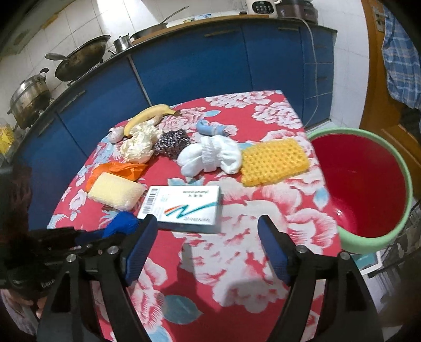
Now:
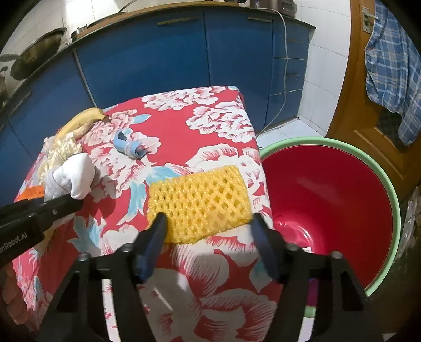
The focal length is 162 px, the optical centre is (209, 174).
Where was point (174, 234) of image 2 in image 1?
[262, 178]
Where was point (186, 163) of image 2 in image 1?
[261, 140]
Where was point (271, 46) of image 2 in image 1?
[301, 52]
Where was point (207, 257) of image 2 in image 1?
[286, 190]
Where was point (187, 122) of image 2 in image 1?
[253, 116]
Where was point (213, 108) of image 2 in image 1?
[269, 107]
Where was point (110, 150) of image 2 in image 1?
[193, 134]
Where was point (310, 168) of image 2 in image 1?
[341, 152]
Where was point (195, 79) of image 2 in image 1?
[239, 84]
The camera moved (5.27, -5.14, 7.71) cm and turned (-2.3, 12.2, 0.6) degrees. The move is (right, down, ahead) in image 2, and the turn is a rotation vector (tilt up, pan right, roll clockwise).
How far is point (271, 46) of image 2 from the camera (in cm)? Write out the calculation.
In image 1: (301, 52)
Lens distortion: too large to triangulate
Depth by eye ≈ 58.1 cm
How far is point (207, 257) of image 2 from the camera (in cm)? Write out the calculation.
In image 1: (286, 190)
Lens distortion: too large to triangulate
Depth by eye ≈ 10.9 cm
